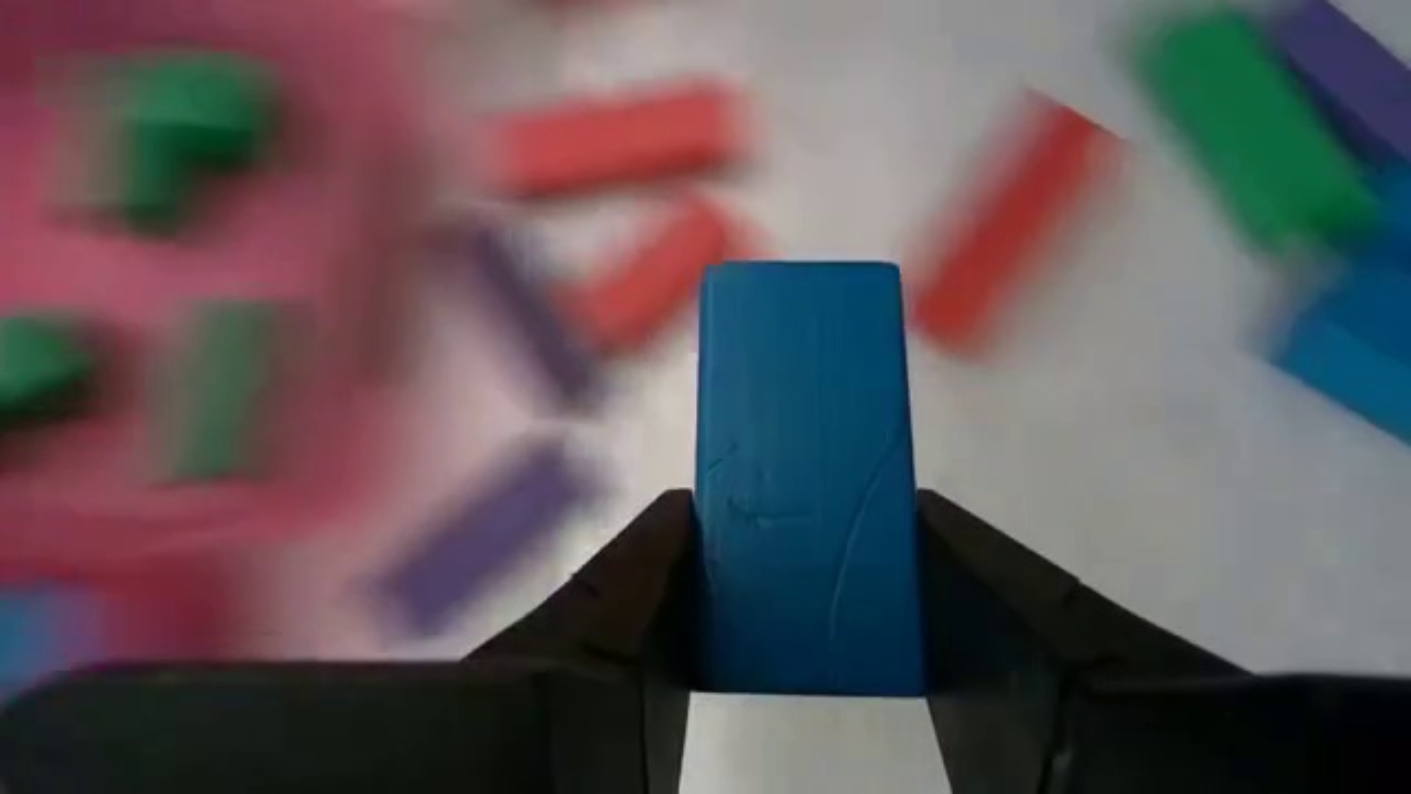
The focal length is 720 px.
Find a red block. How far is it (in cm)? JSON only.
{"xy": [993, 252], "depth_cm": 22.6}
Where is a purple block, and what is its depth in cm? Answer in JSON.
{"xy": [516, 508], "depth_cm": 22.2}
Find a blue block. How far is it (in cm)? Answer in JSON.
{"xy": [805, 481], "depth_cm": 9.2}
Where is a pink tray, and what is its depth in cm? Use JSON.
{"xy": [305, 228], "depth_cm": 26.4}
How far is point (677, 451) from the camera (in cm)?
23.6
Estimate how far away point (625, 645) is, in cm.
6.4
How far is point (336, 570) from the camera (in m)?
0.237
